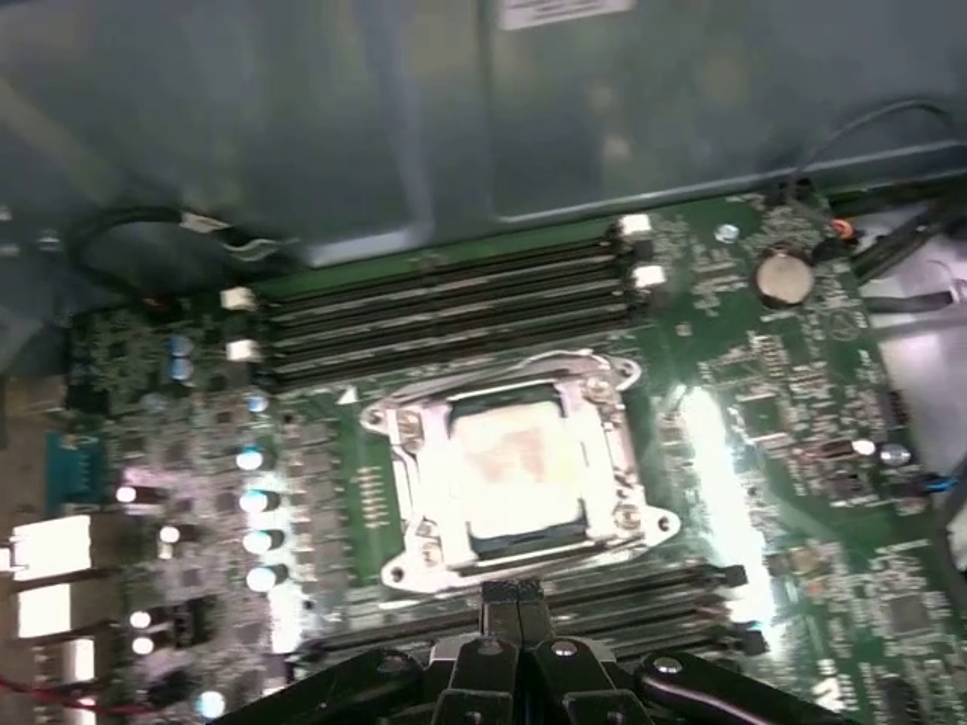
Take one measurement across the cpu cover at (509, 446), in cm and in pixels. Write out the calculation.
Real size ≈ 7.2 cm
Edges: (495, 367), (533, 569)
Apparent size = sqrt((533 - 495)^2 + (569 - 367)^2) = 206 px
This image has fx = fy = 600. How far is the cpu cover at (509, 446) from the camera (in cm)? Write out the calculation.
Distance = focal length * real size / apparent size = 600 * 7.2 / 206 = 21.0 cm
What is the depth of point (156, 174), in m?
0.169
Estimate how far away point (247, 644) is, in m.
0.203
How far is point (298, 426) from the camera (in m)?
0.220
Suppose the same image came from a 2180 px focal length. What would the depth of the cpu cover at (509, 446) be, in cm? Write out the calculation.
Distance = focal length * real size / apparent size = 2180 * 7.2 / 206 = 76.2 cm
